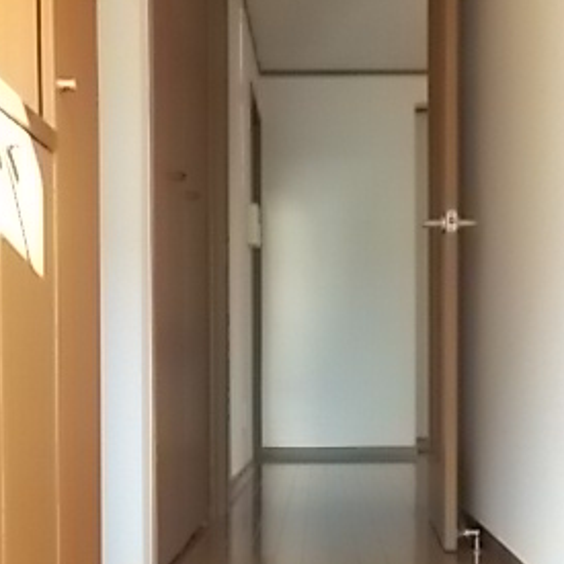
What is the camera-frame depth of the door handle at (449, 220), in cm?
279.0
